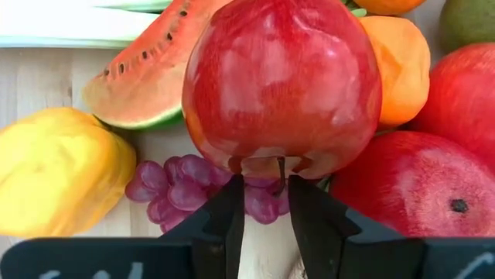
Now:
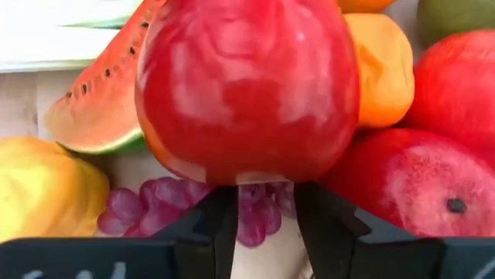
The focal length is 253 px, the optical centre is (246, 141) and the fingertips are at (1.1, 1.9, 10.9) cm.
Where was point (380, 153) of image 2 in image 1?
[392, 154]
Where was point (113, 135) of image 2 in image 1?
[146, 113]
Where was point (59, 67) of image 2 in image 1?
[97, 46]
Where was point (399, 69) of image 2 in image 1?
[416, 71]
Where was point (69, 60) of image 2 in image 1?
[105, 39]
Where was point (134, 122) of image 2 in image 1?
[168, 103]
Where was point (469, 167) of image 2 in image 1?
[474, 171]
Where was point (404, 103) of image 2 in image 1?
[417, 103]
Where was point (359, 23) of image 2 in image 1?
[382, 26]
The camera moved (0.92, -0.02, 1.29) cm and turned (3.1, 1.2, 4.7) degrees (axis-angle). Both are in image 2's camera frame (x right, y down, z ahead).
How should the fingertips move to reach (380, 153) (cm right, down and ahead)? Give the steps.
In image 1: (392, 154)
Lens distortion: small
Corrected for the turn = (392, 154) rotated by (-3.1, -1.2, -4.7) degrees = (387, 156)
Disparity in x = 387 - 380 = 7 px, too small to triangulate
Estimated depth ≈ 11.2 cm
Right of the camera = (x - centre x) · depth / focal length = (380 - 246) · 11.2 / 253 = 5.9 cm
Down from the camera = (y - centre y) · depth / focal length = (153 - 141) · 11.2 / 253 = 0.5 cm
From the fingertips = (right, down, depth) - fingertips = (5.9, 0.5, 11.2) - (1.1, 1.9, 10.9) = (4.8, -1.4, 0.3) cm
Would the fingertips close on that exact spot? maybe
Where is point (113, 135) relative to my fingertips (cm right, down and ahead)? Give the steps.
In image 1: (146, 113)
Lens distortion: small
Corrected for the turn = (146, 113) rotated by (-3.1, -1.2, -4.7) degrees = (139, 135)
Disparity in x = 139 - 113 = 26 px
Pixels from centre = 139 - 246 = -107 px
Depth = (focal length · move right - pixels from centre · move ahead) / disparity = (253 · 0.92 - (-107) · 1.29) / 26 = (232.76 - (-138.03)) / 26 = 370.79 / 26 = 14.3 cm
Right of the camera = (x - centre x) · depth / focal length = (113 - 246) · 14.3 / 253 = -7.5 cm
Down from the camera = (y - centre y) · depth / focal length = (135 - 141) · 14.3 / 253 = -0.3 cm
From the fingertips = (right, down, depth) - fingertips = (-7.5, -0.3, 14.3) - (1.1, 1.9, 10.9) = (-8.6, -2.2, 3.4) cm
Would the fingertips close on that exact spot? no
